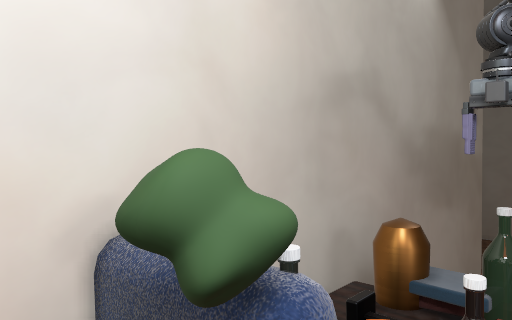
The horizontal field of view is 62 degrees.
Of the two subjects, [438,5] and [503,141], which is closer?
[438,5]

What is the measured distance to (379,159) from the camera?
64.64 inches

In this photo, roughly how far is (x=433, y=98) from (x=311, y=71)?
98.5 centimetres

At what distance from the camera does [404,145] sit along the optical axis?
1803 millimetres

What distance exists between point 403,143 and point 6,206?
1509mm

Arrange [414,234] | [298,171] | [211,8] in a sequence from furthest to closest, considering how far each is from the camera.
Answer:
[298,171] → [414,234] → [211,8]

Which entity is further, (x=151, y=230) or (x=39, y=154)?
(x=39, y=154)

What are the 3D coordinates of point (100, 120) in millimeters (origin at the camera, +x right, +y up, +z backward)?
(-295, 75, -813)

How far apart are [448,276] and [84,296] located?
89.0 centimetres

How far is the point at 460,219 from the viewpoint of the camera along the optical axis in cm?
235.0

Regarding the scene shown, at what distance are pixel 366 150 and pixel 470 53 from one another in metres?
1.299

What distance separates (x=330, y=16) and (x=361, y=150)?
0.478 meters

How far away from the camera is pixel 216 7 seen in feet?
3.347

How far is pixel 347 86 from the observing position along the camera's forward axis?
1.460m

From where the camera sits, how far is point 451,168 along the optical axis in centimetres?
222.8

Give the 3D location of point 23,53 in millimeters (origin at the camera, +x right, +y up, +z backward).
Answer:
(-386, 177, -712)

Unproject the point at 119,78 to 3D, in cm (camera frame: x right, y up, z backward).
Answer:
(-26.8, 16.0, -84.0)

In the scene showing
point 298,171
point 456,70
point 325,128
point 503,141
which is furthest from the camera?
point 503,141

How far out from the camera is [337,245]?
1435 millimetres

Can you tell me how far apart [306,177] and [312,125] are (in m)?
0.161

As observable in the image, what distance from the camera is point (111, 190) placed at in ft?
2.731

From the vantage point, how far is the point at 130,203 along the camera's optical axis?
442mm

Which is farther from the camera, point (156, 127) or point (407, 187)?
point (407, 187)
